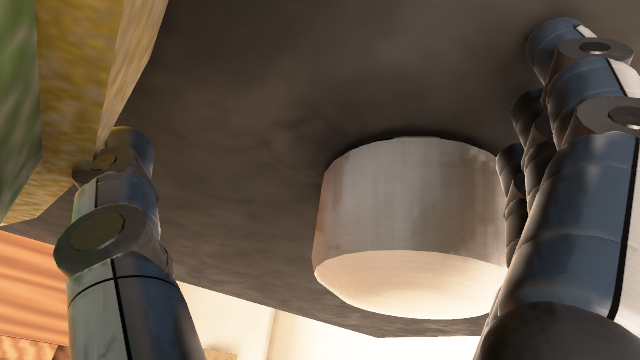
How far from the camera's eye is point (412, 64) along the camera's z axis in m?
0.137

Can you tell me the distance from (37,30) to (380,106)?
0.397 feet

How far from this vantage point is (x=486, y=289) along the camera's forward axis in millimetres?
151

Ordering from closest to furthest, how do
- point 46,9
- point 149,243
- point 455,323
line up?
point 46,9, point 149,243, point 455,323

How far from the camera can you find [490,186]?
15.8 cm

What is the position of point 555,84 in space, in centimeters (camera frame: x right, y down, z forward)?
(5.8, -2.3, 8.9)

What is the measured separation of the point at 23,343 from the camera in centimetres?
89.4

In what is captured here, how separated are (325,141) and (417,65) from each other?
0.208ft

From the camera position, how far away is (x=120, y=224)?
90 millimetres

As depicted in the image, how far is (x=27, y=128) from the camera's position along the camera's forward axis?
82 millimetres

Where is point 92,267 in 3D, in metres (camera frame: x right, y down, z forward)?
(-0.050, 0.019, 0.081)

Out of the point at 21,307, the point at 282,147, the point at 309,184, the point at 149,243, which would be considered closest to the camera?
the point at 149,243

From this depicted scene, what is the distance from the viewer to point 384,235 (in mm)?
146

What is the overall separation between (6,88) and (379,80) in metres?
0.116

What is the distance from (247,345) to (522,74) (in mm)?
2145

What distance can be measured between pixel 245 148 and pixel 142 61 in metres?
0.085

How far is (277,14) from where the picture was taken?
0.126 m

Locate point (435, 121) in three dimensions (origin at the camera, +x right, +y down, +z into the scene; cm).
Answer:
(5.1, -2.6, 16.2)

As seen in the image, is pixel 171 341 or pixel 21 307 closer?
pixel 171 341

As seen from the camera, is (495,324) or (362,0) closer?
(495,324)

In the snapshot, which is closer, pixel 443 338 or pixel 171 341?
pixel 171 341

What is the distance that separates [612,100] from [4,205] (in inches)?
5.47

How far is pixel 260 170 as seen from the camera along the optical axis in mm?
218
